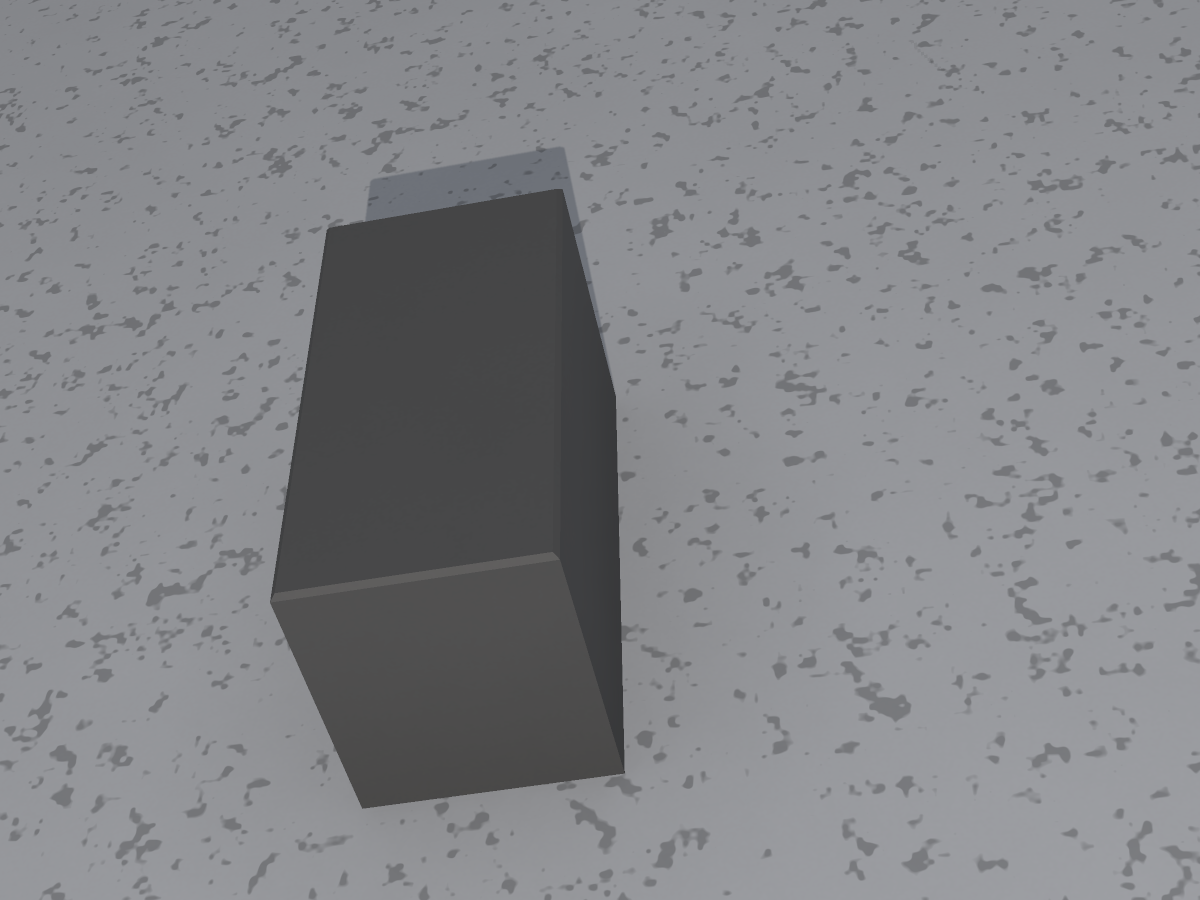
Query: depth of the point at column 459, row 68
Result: 44.6 centimetres
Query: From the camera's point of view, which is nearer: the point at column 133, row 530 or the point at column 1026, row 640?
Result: The point at column 1026, row 640
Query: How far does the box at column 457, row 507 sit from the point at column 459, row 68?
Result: 19.7 centimetres
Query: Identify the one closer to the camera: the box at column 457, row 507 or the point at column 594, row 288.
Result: The box at column 457, row 507
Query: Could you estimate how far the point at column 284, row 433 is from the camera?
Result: 36.5 centimetres
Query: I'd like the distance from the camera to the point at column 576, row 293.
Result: 32.1 centimetres
